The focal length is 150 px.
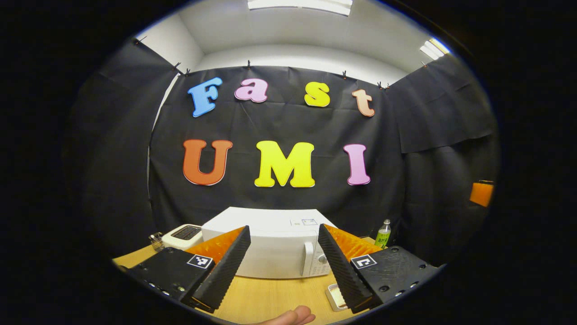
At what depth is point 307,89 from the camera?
3.014 feet

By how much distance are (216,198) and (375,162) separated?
1.09 m

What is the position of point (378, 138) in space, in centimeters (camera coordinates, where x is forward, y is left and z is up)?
(90.4, -68.8, 22.9)

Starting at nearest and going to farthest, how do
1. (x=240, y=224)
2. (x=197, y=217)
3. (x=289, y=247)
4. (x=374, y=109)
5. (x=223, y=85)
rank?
(x=289, y=247)
(x=240, y=224)
(x=197, y=217)
(x=223, y=85)
(x=374, y=109)

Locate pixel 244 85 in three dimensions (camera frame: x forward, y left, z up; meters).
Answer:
(0.870, 0.311, 0.665)

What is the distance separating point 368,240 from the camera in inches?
25.86

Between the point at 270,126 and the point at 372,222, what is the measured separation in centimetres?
102.8

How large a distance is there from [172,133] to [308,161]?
937 millimetres

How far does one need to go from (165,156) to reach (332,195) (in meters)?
1.12

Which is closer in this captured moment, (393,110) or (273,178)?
(273,178)

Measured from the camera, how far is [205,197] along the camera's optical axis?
2.421 ft

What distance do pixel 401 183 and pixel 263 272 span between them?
111.1 centimetres

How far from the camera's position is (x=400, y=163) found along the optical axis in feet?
2.85

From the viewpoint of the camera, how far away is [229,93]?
0.85 meters

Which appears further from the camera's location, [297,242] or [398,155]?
[398,155]

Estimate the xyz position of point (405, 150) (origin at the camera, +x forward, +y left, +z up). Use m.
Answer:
(0.839, -0.926, 0.136)

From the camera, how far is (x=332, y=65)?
99.3 cm

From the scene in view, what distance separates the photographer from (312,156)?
858 mm

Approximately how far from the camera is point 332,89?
0.94 metres

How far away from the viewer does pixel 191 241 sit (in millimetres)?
356

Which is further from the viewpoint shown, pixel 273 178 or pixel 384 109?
pixel 384 109

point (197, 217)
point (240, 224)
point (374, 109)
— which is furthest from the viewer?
point (374, 109)

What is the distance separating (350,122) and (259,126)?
62.8 cm
